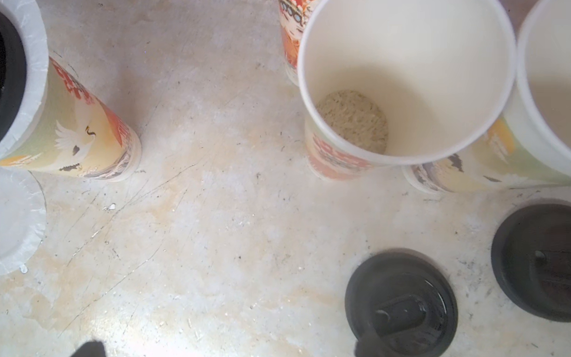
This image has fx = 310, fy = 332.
Of pixel (x=136, y=59) and pixel (x=395, y=350), the one in front from the camera's view is pixel (x=395, y=350).
The depth of pixel (x=352, y=356) is 12 inches.
Measured point to point, pixel (x=538, y=219) and pixel (x=395, y=350) are 6 inches apart.
